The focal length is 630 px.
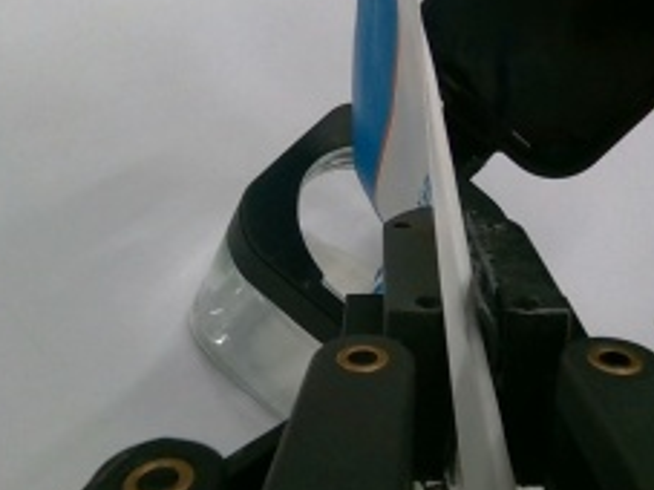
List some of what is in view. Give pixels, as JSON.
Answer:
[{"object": "pouch", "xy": [401, 125]}]

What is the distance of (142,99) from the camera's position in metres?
0.27

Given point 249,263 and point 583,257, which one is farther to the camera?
point 583,257

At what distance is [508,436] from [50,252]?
0.620 ft

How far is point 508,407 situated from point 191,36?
10.23 inches

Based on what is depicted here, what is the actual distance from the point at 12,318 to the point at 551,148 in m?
0.18

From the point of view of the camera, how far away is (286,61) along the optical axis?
12.29 inches

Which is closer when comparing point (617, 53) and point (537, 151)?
point (617, 53)

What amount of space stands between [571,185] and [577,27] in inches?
7.46

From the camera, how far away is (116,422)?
0.21 metres

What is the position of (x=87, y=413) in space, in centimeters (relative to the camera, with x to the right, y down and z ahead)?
(-7.6, 5.4, 20.6)

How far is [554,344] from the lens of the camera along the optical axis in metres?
0.08

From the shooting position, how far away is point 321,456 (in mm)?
60

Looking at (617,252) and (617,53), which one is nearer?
(617,53)

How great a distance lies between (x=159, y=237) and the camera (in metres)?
0.24

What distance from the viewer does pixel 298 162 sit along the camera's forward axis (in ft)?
0.59

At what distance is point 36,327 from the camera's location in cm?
21.4

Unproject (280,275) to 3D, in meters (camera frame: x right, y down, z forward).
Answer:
(-0.011, 0.008, 0.161)
